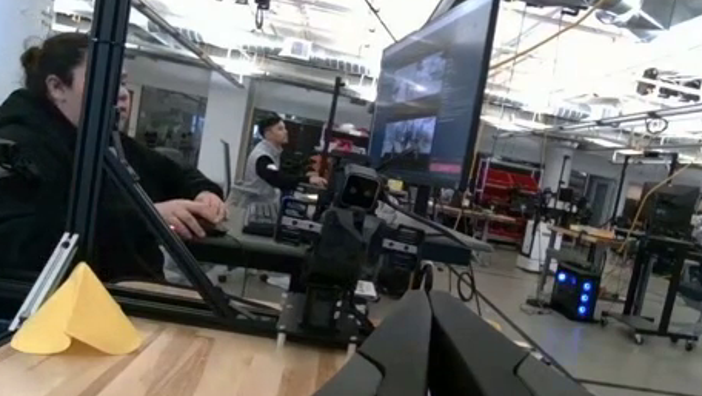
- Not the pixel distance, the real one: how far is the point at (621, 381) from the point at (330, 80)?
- 395.3 cm.
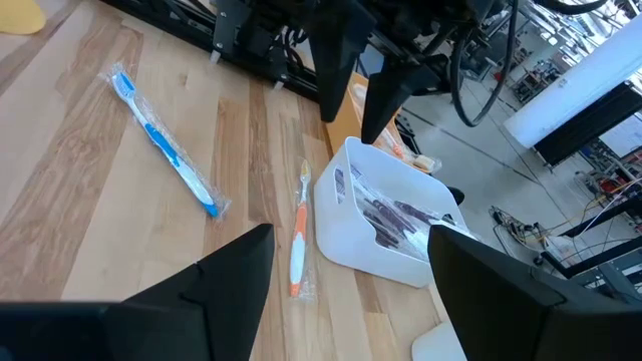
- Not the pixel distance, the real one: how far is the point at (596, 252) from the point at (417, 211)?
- 350.3 cm.
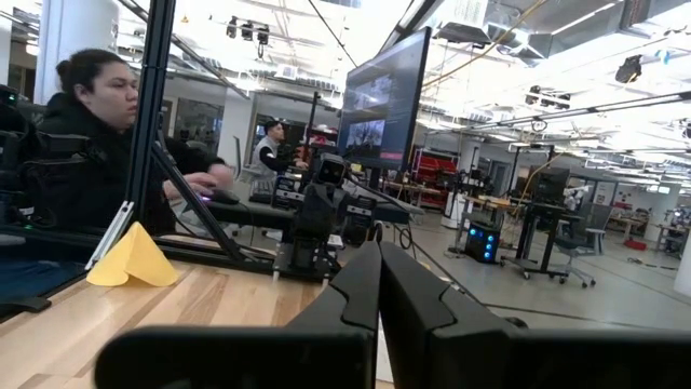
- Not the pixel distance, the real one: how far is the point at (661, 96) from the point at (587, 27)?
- 181.5 cm.
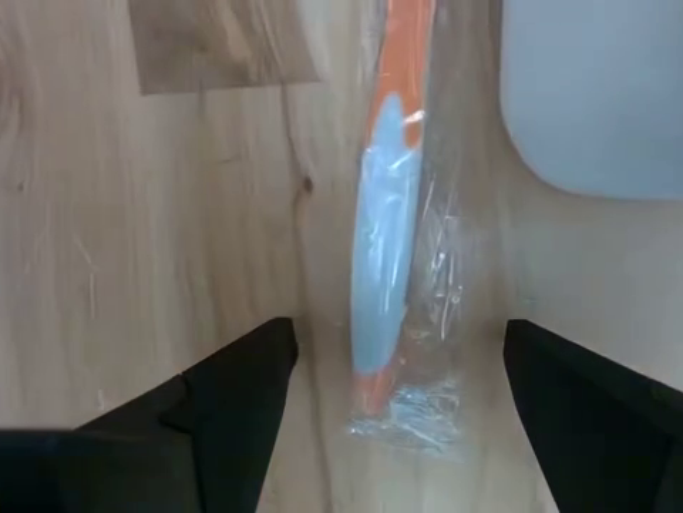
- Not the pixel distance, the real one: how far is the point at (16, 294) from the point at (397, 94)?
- 9.5 cm.
